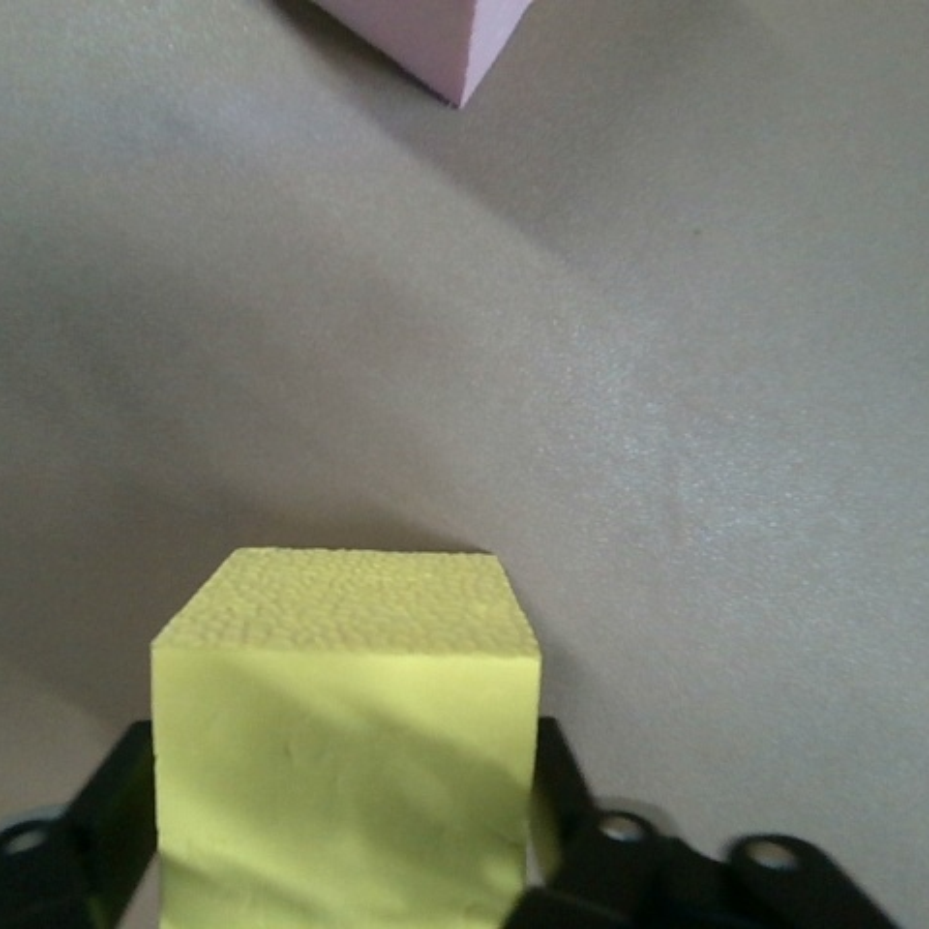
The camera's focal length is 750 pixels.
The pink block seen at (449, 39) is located 140 mm from the end effector's fingertips.
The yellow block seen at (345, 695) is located 60 mm from the end effector's fingertips.
